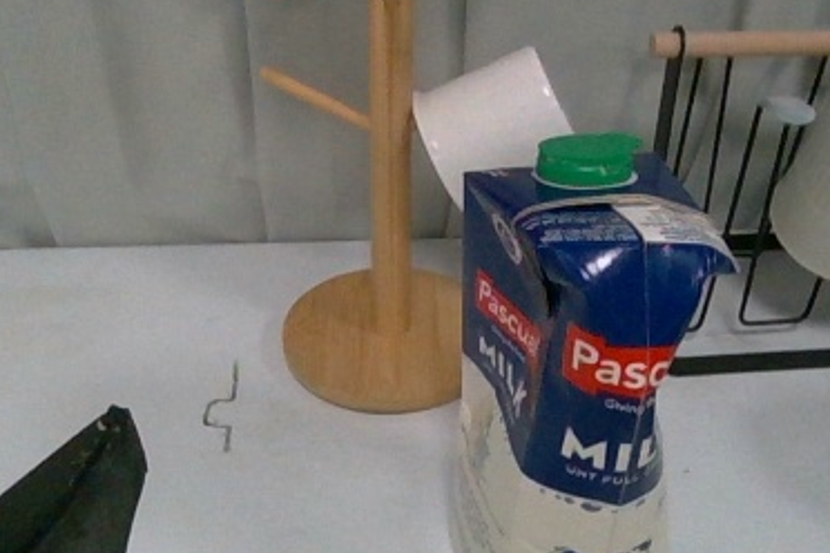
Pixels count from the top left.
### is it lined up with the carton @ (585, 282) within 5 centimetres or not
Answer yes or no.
no

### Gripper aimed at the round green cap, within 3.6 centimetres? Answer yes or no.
no

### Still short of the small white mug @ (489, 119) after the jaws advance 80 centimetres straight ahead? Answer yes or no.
no

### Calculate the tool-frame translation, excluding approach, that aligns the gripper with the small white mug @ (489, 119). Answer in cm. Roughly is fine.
right 3 centimetres, then down 9 centimetres

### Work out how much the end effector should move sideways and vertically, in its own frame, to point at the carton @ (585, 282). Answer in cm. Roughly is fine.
right 4 centimetres, then down 6 centimetres

